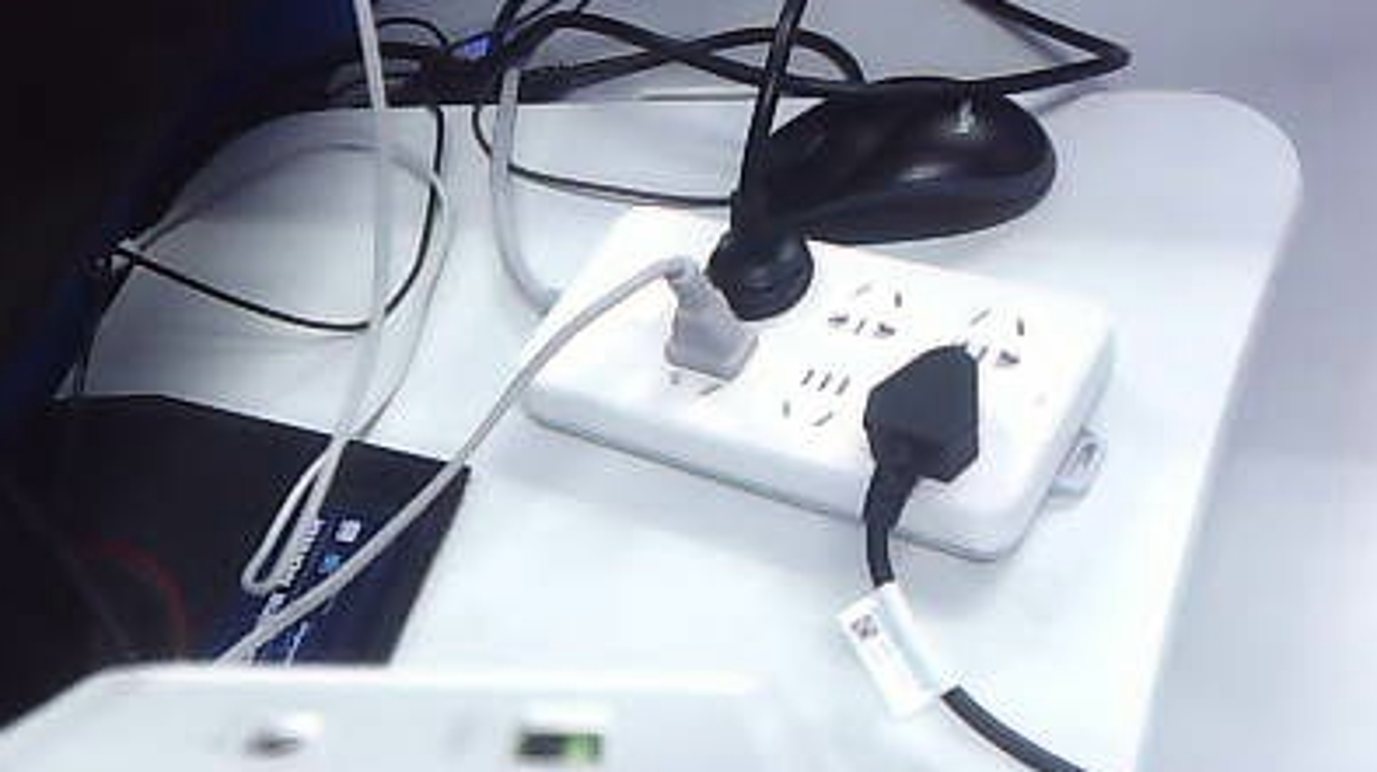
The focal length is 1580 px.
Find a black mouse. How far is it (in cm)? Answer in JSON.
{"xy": [864, 172], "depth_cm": 56.4}
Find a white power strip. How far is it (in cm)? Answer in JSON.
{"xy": [777, 427], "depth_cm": 50.7}
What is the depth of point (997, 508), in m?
0.467
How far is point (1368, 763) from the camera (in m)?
0.474
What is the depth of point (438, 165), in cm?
68.1
